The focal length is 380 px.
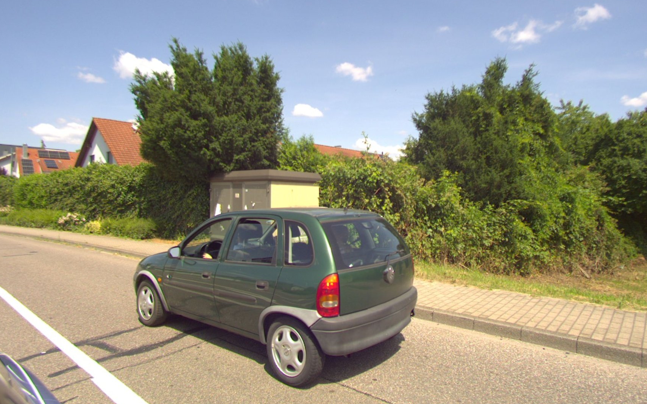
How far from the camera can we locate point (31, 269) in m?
8.75

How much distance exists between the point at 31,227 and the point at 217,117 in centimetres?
1598

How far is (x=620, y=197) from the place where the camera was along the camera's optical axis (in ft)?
60.8

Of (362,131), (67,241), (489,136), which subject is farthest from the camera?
(67,241)

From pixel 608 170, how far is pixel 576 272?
8652 millimetres

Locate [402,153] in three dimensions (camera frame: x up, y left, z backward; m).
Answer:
(2.65, -4.46, -21.12)

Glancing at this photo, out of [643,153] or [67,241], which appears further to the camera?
[643,153]

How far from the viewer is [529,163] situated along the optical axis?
517 inches

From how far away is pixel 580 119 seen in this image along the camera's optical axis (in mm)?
23263

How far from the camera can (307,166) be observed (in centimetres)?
1336

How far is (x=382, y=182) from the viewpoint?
8048mm

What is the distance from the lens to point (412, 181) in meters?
8.60

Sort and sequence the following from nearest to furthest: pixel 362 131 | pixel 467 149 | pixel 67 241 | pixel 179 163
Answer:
pixel 362 131, pixel 179 163, pixel 467 149, pixel 67 241

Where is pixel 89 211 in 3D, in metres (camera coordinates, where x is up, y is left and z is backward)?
(-0.43, 11.18, -18.33)

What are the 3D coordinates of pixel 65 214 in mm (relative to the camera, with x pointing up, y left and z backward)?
(-644, 13988, -20801)

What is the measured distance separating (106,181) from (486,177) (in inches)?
613

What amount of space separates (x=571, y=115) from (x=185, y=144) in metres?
24.1

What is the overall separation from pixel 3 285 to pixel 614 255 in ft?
62.8

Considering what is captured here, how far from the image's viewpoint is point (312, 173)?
45.0ft

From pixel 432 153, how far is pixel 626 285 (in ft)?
26.3

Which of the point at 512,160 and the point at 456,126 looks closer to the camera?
the point at 512,160

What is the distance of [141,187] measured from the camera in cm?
1511
